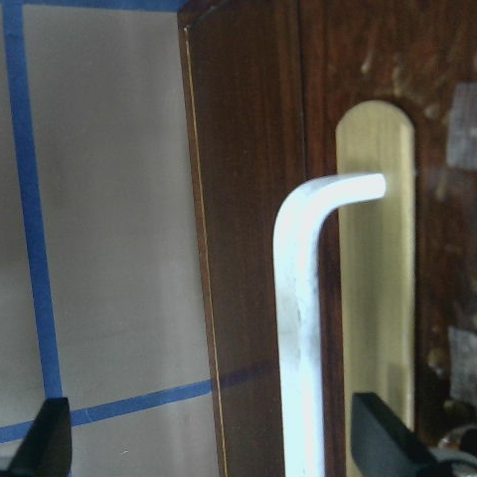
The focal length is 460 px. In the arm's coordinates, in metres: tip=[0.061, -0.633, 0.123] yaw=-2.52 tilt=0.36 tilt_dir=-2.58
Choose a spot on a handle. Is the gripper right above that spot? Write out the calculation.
Handle: pixel (298, 328)
Spot straight below the gripper: (119, 310)
Gap right in the image ≈ 0.017 m
Gap up in the image ≈ 0.034 m (measured in the arm's xy plane; from this camera angle, the point appears below the landing spot)
Image right, in the arm's axes = (cos(yaw), sin(yaw)) = (cos(-2.52), sin(-2.52)) = (-0.813, -0.582)
Image up, in the arm's axes = (-sin(yaw), cos(yaw)) = (0.582, -0.813)
Move = gap right * image right + gap up * image up = 0.017 * (-0.813, -0.582) + 0.034 * (0.582, -0.813) = (0.006, -0.038) m
Target = tip + move = (0.061, -0.633) + (0.006, -0.038) = (0.067, -0.671) m
Distance to move = sqrt(0.006^2 + (-0.038)^2) = 0.038 m
Lined up (within 0.02 m)? 0.038 >= 0.02, so no
